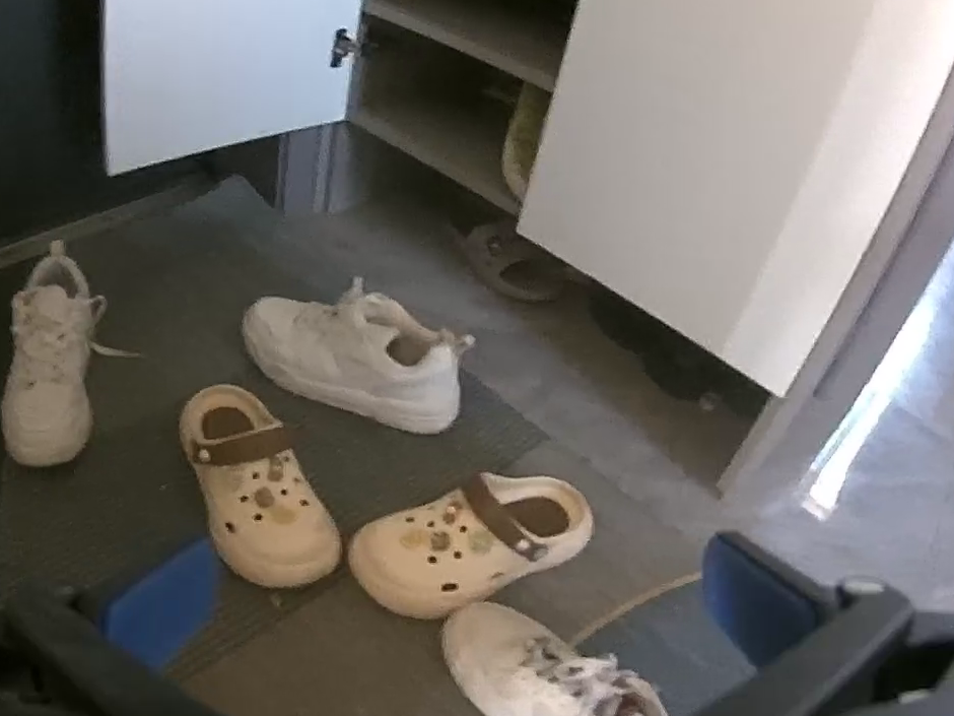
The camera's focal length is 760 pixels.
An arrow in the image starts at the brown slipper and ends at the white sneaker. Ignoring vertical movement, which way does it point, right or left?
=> left
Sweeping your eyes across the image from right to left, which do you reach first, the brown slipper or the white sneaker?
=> the brown slipper
